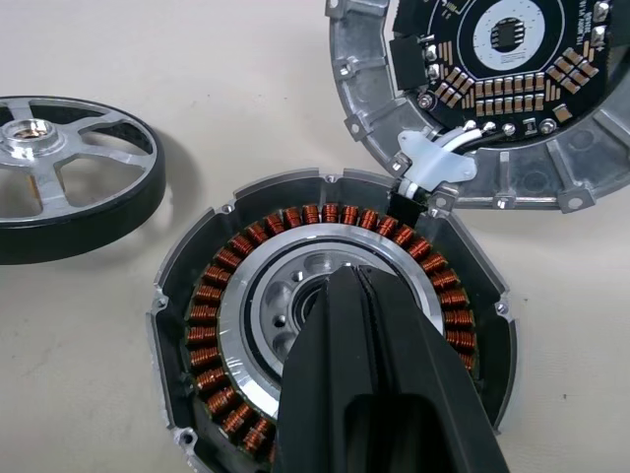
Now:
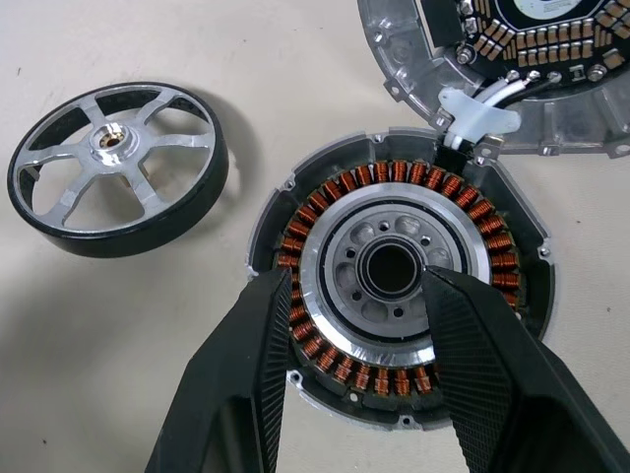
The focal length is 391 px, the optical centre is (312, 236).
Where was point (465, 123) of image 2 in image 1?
[421, 168]
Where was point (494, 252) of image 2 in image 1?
[448, 308]
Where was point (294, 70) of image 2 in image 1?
[254, 126]
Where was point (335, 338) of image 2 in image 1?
[251, 390]
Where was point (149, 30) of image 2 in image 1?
[114, 70]
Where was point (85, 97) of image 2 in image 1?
[17, 98]
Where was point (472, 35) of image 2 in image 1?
[434, 82]
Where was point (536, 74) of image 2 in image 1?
[492, 125]
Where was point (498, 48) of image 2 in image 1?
[458, 96]
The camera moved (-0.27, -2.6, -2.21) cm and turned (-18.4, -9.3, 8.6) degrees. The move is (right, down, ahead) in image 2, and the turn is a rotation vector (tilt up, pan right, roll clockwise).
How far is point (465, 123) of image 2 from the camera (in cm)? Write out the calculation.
Match in image 1: (421, 168)
Lens distortion: small
Corrected for the turn = (421, 168) rotated by (18.4, 9.3, -8.6) degrees = (489, -9)
Disparity in y = -9 − 123 = -132 px
Pixels from centre = -9 − 236 = -245 px
Depth = (focal length × move down − pixels from centre × move ahead) / disparity = (391 × (-2.6) − (-245) × (-2.21)) / (-132) = (-1016.6 − 541.45) / (-132) = -1558.05 / (-132) = 11.8 cm
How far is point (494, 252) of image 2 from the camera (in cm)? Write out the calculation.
Match in image 1: (448, 308)
Lens distortion: small
Corrected for the turn = (448, 308) rotated by (18.4, 9.3, -8.6) degrees = (525, 154)
Disparity in y = 154 − 252 = -98 px
Pixels from centre = 154 − 236 = -82 px
Depth = (focal length × move down − pixels from centre × move ahead) / disparity = (391 × (-2.6) − (-82) × (-2.21)) / (-98) = (-1016.6 − 181.22) / (-98) = -1197.82 / (-98) = 12.2 cm
